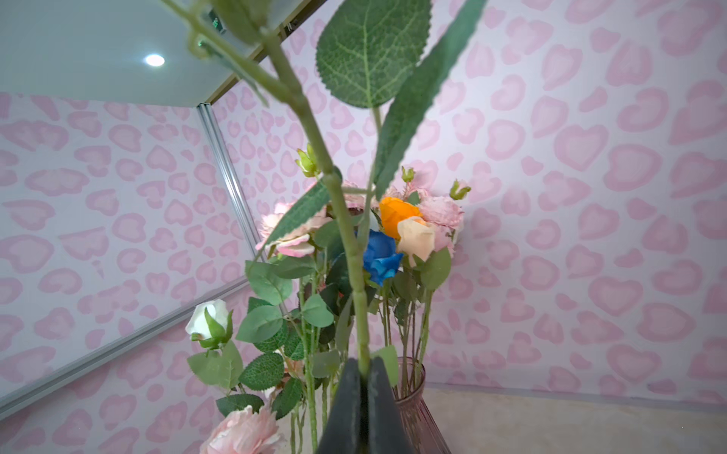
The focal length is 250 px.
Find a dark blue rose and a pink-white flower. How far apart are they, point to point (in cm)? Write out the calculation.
Dark blue rose: pixel (382, 260), depth ≈ 24.6 cm
Pink-white flower: pixel (246, 434), depth ≈ 22.7 cm
Gap across the image ≈ 18.9 cm
Depth gap = 24.6 - 22.7 = 1.9 cm
Straight-line distance = sqrt(gap across the image^2 + depth gap^2) = sqrt(18.9^2 + 1.9^2) = 19.0 cm
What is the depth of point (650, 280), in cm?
43.9
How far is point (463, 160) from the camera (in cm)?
54.3
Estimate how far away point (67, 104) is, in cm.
59.7
